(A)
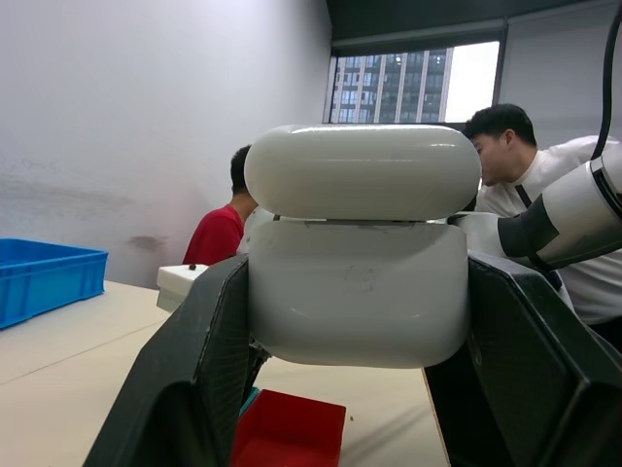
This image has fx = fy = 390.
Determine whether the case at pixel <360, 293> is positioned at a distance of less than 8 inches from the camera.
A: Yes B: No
A
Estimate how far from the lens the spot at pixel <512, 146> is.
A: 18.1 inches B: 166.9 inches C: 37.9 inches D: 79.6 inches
C
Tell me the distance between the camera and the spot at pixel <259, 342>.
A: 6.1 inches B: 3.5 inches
B
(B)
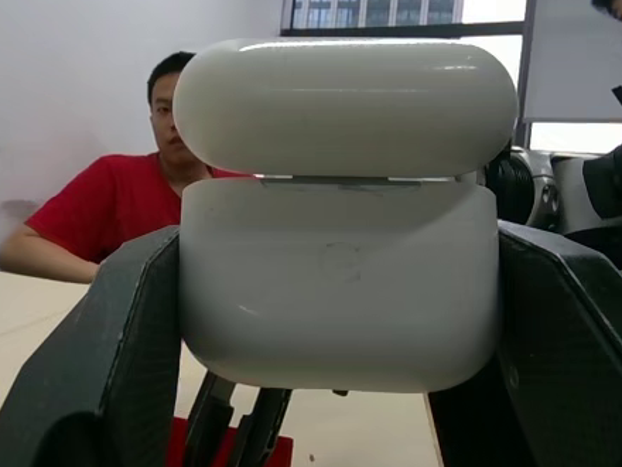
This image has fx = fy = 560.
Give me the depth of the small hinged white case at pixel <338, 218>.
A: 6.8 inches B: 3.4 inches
B
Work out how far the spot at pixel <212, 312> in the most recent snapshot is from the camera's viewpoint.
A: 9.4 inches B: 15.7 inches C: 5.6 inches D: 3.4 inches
D
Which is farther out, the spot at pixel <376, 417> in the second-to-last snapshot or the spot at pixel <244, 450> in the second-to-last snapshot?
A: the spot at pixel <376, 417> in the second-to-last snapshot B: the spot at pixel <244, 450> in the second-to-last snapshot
A
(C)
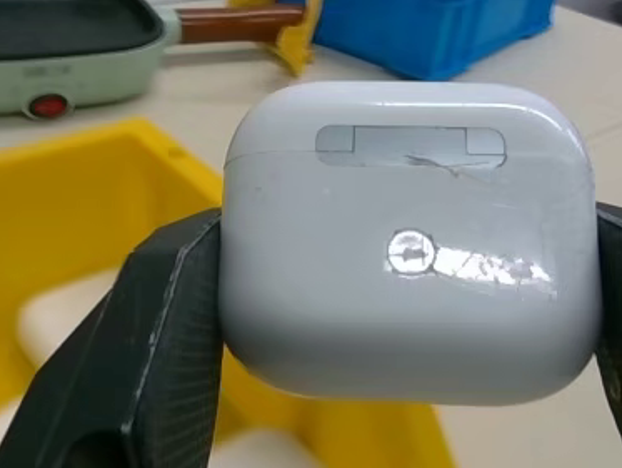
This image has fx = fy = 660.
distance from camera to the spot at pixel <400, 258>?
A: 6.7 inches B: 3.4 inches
B
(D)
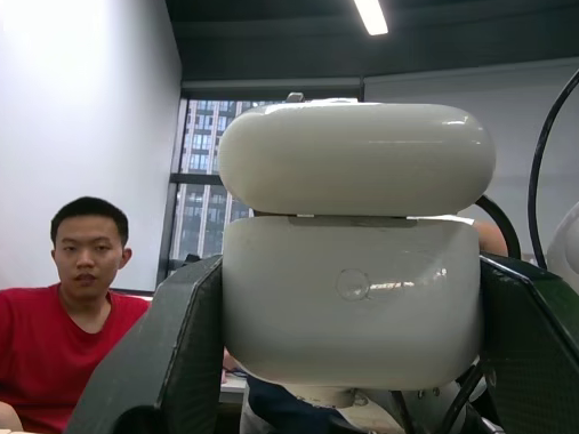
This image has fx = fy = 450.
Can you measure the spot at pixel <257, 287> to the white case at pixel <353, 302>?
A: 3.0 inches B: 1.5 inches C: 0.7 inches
C
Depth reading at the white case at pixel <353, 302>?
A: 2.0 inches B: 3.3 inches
B
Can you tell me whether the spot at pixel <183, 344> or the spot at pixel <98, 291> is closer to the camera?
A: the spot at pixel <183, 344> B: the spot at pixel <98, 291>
A
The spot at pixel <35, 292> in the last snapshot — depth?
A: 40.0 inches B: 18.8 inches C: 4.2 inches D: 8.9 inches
A
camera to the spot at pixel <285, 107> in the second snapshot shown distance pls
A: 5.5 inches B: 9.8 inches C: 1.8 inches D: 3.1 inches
D
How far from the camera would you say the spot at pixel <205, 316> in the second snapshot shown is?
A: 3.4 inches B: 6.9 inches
A
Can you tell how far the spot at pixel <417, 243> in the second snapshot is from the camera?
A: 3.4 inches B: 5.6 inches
A
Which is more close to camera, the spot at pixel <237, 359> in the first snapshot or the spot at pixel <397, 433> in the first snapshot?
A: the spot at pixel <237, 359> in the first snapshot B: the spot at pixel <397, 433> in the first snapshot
A
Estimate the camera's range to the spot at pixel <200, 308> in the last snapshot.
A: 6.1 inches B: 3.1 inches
B
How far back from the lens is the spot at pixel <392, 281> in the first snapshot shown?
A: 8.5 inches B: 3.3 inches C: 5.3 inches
B
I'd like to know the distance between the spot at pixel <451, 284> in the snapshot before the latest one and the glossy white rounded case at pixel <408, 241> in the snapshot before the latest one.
0.3 inches
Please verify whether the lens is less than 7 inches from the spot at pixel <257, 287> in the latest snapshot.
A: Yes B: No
A
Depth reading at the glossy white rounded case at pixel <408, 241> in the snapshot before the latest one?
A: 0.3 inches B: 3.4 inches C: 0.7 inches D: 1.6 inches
B
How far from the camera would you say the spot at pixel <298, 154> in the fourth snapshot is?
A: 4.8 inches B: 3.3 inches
B
